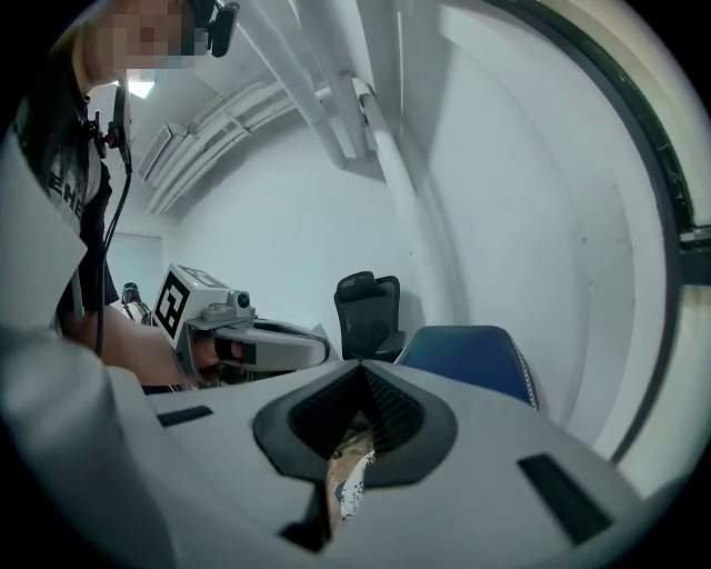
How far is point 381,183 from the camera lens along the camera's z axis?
1.228 m

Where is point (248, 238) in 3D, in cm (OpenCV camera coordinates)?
(-112.8, -42.7, 151.8)

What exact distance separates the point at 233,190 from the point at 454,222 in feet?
7.204

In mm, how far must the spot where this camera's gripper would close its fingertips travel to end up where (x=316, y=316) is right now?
1376

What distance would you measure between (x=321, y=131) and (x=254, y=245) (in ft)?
3.895

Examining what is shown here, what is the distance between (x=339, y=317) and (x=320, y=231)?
2.341ft

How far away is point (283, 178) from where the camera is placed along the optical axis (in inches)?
54.82

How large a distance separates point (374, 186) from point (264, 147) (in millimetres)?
1368

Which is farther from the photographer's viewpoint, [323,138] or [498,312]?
[323,138]

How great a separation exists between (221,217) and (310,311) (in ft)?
5.199

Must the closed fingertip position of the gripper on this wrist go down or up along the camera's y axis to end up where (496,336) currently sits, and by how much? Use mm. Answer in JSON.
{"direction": "down", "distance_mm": 90}

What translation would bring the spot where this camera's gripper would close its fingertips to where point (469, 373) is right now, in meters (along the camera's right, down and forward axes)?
(0.302, 0.197, 0.258)

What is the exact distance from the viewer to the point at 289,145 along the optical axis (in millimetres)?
1359

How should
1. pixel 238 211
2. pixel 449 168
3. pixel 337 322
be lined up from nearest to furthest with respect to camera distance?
pixel 449 168 → pixel 337 322 → pixel 238 211

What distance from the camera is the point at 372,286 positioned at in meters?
1.077

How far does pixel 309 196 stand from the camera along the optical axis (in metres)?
1.352

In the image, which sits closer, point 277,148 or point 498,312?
point 498,312

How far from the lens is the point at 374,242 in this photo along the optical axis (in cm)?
127.1

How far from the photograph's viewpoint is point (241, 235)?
1.537 m

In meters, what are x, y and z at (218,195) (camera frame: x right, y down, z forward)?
(-1.743, -1.059, 1.599)

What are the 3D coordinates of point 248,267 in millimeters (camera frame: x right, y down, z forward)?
(-1126, -130, 1539)

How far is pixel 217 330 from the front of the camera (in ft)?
0.423

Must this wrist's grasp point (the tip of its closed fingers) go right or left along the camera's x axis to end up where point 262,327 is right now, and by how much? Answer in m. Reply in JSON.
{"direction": "left", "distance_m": 0.107}

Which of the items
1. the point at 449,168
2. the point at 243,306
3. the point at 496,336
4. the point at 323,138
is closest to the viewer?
the point at 243,306

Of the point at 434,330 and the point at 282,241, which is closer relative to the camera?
the point at 434,330

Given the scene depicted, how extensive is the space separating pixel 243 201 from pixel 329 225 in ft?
3.555

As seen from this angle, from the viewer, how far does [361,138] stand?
97.6 cm
